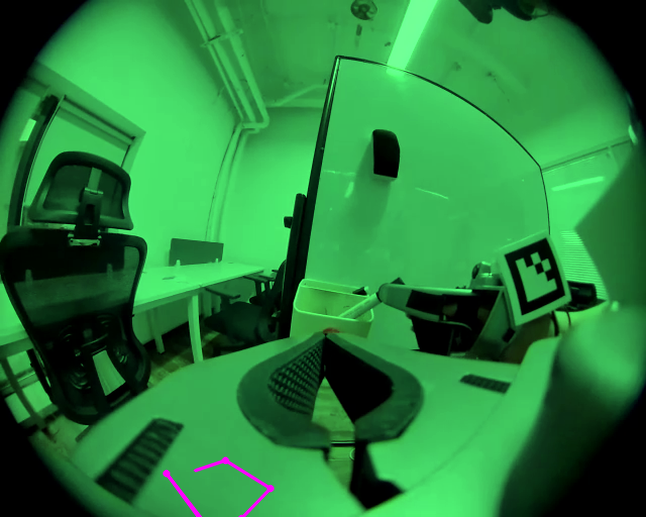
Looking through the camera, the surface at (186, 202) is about 1232 mm away.
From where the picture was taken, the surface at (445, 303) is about 124 mm away.
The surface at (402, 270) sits 300 mm from the camera.
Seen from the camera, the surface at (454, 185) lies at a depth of 289 mm.
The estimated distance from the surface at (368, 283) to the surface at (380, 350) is 240 mm.
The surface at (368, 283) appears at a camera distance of 302 mm.
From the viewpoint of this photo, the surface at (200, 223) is 1507 mm away.
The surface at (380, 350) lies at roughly 71 mm from the camera.
